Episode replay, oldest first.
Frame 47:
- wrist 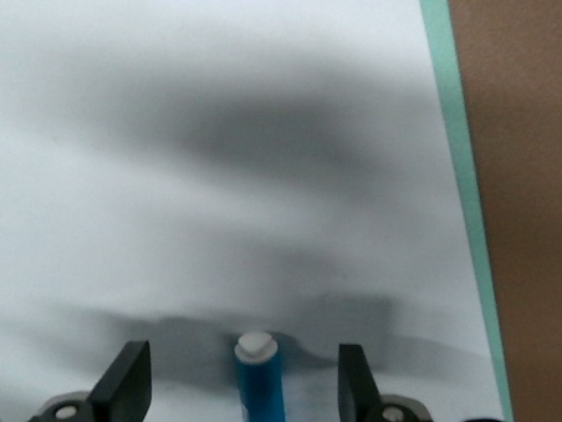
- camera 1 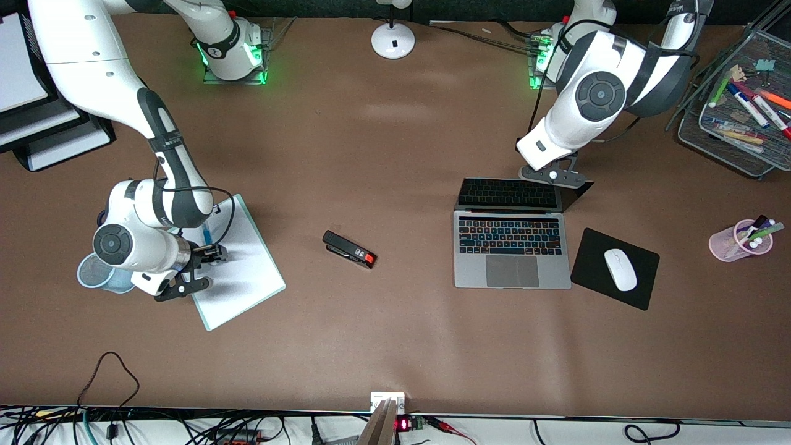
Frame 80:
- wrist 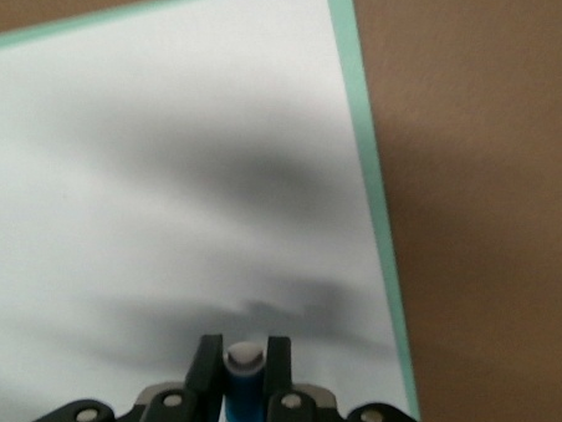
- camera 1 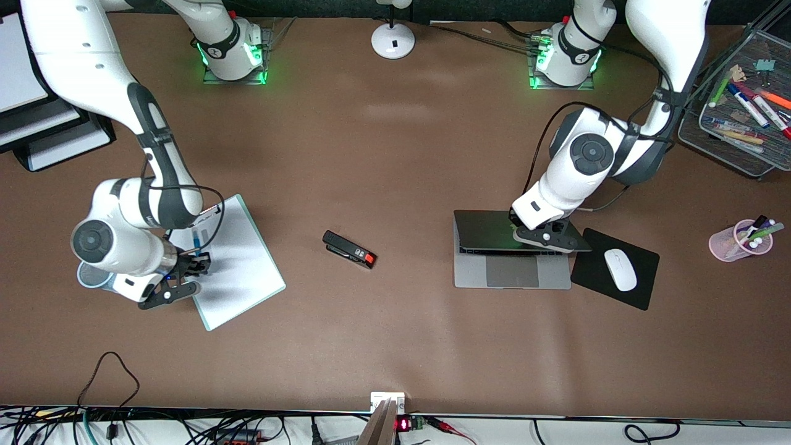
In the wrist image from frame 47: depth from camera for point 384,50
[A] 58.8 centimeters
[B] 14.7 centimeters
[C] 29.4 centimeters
[B] 14.7 centimeters

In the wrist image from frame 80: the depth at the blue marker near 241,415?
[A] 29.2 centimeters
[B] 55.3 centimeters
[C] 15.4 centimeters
[C] 15.4 centimeters

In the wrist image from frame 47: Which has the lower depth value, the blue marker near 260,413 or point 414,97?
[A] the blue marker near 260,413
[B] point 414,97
[B] point 414,97

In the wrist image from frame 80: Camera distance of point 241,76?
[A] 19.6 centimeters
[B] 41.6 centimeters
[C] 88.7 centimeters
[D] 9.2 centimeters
[A] 19.6 centimeters

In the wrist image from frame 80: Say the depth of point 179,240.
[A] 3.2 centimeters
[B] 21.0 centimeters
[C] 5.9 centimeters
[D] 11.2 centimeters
[B] 21.0 centimeters

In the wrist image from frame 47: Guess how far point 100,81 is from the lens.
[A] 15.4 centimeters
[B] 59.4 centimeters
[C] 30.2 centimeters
[A] 15.4 centimeters

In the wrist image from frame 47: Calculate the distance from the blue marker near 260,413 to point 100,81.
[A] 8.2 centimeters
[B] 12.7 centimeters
[B] 12.7 centimeters

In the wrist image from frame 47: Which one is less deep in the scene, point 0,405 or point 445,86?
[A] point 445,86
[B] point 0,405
[A] point 445,86

